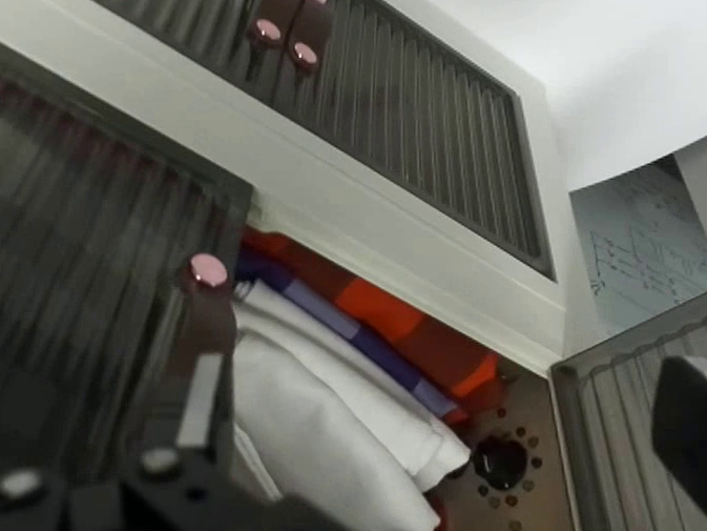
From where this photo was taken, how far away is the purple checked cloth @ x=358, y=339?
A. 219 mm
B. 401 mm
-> B
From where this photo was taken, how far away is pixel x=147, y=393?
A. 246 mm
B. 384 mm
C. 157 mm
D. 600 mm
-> A
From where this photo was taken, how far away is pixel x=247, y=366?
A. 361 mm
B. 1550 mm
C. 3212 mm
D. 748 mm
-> A
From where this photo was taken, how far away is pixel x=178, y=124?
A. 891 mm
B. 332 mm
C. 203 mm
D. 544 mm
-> B
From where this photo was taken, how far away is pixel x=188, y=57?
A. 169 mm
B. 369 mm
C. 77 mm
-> B
